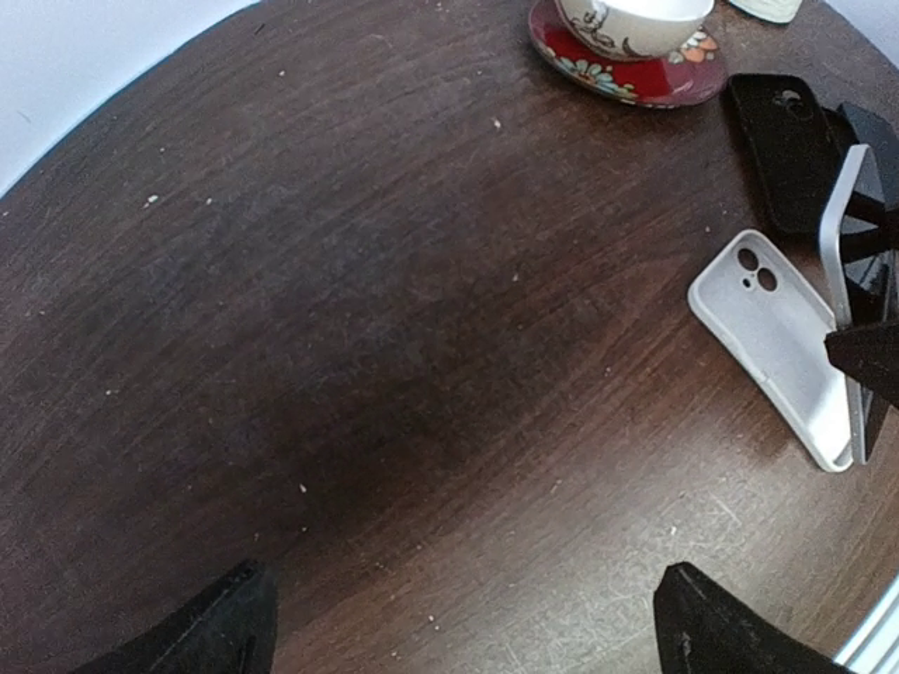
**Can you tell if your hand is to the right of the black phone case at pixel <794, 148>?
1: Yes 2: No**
2

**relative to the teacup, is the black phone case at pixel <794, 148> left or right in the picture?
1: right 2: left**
1

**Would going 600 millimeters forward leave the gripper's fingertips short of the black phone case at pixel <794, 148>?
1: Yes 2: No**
2

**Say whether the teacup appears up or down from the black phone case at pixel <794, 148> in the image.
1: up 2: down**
1

